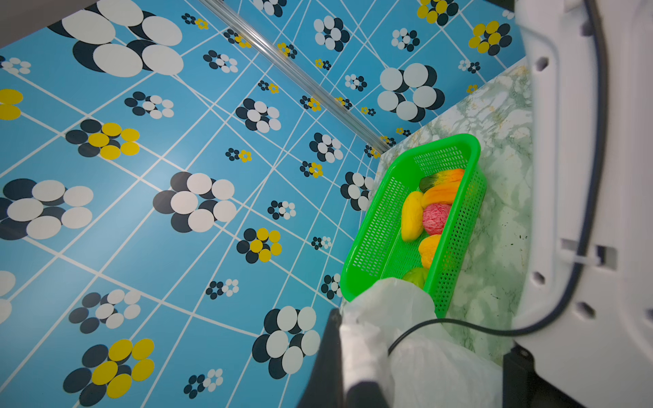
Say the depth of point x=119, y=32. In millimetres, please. 593 mm
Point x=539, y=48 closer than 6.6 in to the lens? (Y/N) Y
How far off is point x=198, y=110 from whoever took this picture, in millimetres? 642 mm
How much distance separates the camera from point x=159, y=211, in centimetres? 53 cm
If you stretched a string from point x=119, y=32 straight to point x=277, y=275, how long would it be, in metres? 0.72 m
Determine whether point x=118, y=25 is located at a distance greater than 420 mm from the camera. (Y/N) Y
